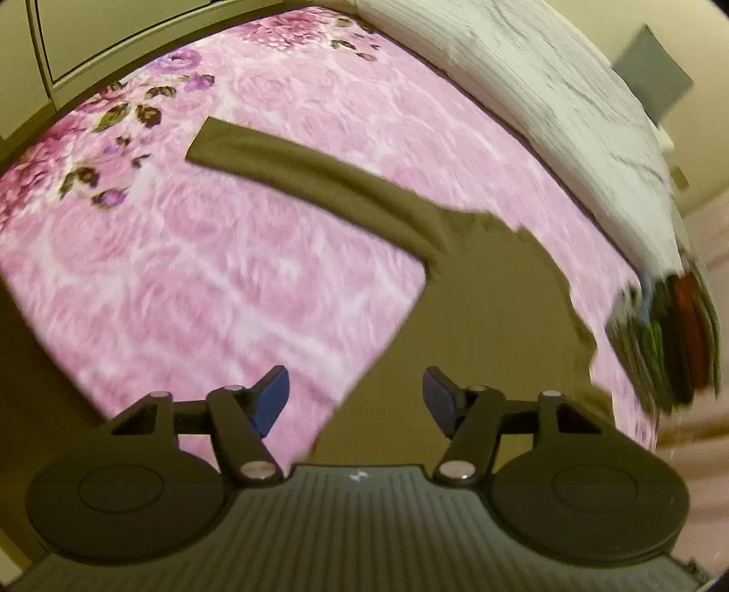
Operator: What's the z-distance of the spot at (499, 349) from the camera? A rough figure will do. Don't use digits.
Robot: forty-eight centimetres
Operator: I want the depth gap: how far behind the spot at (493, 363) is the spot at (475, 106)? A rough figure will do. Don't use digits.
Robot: twenty-six centimetres
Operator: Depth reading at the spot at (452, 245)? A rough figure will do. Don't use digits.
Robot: fifty-one centimetres
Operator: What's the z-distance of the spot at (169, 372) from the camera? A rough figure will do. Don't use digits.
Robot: thirty-one centimetres
